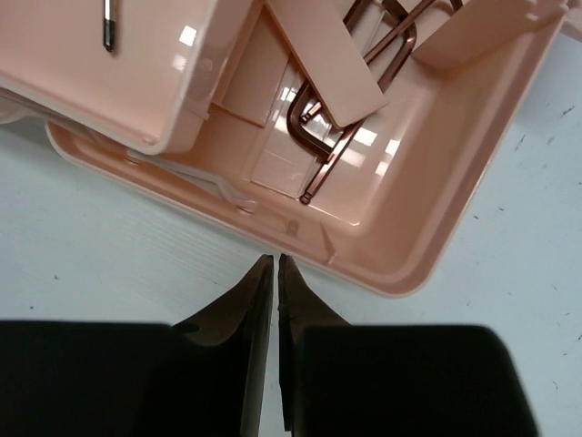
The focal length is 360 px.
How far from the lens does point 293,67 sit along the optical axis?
26.7 centimetres

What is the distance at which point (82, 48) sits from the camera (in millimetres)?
147

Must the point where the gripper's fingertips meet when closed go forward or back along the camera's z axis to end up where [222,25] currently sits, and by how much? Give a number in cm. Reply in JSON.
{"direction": "back", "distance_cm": 2.3}

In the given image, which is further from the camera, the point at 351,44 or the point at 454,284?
the point at 454,284

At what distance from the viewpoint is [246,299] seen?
0.314 feet

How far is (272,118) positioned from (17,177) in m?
0.211

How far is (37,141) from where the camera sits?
0.919 feet

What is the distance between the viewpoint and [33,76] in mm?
145

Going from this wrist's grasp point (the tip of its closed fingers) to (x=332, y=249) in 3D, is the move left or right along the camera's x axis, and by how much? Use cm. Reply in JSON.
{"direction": "right", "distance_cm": 3.0}

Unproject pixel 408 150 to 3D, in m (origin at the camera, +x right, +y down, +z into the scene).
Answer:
(0.092, -0.057, 0.278)

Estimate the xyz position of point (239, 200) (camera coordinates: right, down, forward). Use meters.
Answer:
(-0.028, -0.012, 0.192)

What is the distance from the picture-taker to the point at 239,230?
18.4 centimetres

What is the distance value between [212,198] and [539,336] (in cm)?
30.3

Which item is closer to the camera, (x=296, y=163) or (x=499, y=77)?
(x=499, y=77)

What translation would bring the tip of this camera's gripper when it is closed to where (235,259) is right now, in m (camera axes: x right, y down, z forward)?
(-0.039, 0.012, 0.145)

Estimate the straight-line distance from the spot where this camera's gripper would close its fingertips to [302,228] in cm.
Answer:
10.2

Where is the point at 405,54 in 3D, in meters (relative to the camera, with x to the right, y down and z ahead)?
(0.086, -0.129, 0.268)

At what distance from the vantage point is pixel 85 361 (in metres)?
0.032

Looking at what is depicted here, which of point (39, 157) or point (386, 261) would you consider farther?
point (39, 157)

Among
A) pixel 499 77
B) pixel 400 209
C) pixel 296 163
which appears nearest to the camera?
pixel 499 77

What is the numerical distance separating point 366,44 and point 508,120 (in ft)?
0.432

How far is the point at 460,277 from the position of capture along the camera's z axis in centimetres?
29.9

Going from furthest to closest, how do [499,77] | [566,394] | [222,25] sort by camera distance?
[566,394], [499,77], [222,25]

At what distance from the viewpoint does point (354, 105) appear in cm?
25.8

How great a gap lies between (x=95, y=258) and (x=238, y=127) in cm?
16.0

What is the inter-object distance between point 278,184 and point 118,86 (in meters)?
0.150

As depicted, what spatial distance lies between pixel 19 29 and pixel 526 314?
38.6 centimetres
